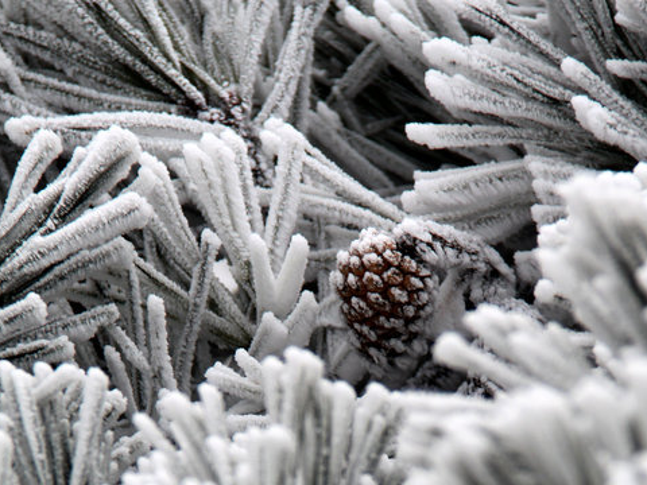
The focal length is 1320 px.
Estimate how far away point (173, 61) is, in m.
0.465
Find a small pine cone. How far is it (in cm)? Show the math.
Location: (387, 297)
Endpoints: (372, 228), (398, 379)
Size in pixels = √((398 - 372)² + (379 - 228)²) = 153 px
Physical size ≈ 4.5 cm
Depth = focal length · physical size / size in pixels = 1320 · 4.5 / 153 = 38.8 cm
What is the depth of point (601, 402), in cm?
25.5
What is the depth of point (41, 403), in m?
0.346
